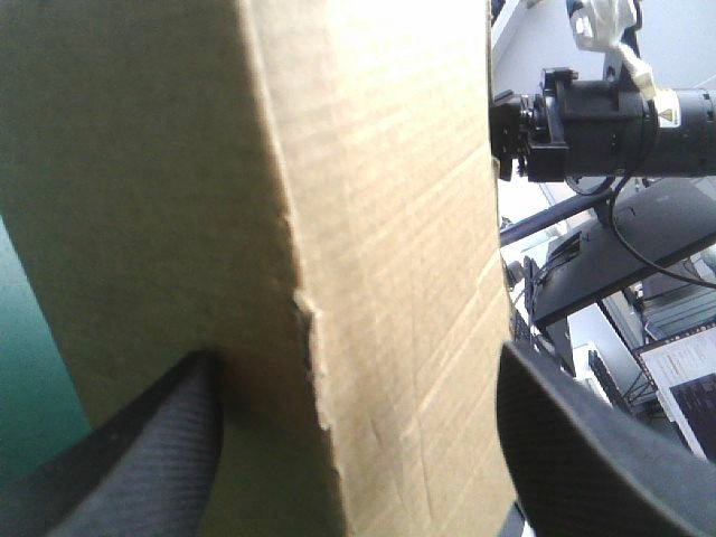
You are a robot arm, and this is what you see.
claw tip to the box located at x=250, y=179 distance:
5.2cm.
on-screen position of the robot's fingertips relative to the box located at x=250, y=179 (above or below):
Below.
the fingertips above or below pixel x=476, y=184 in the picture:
Below.
